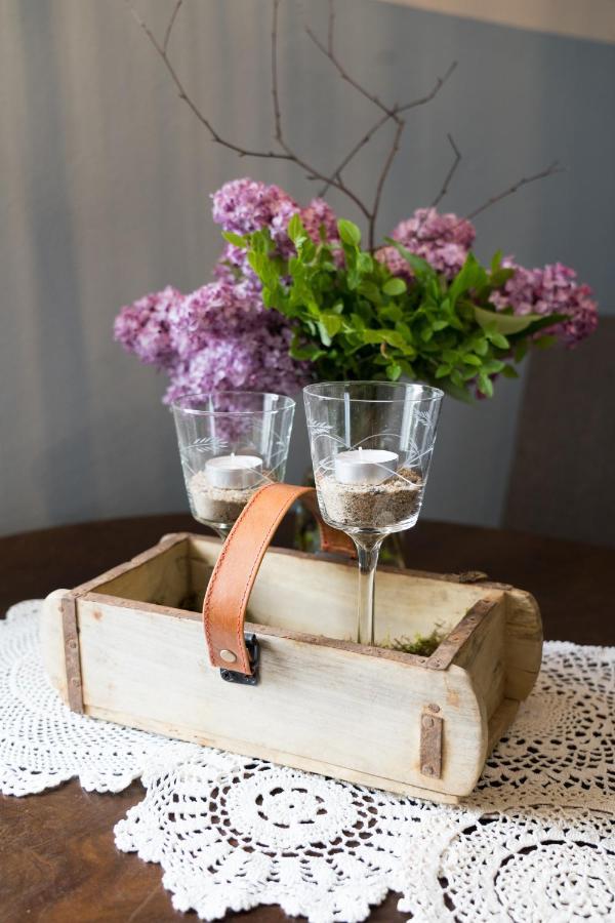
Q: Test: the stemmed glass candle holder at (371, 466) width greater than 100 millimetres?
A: no
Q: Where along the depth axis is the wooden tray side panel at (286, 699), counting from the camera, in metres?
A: 0.776 metres
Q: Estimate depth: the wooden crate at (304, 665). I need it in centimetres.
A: 76.4 centimetres
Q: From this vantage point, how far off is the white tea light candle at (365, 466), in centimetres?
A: 78.0 centimetres
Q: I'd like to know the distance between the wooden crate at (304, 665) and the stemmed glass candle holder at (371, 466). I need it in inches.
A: 4.7 inches
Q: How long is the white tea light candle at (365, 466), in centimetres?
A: 3.6 centimetres
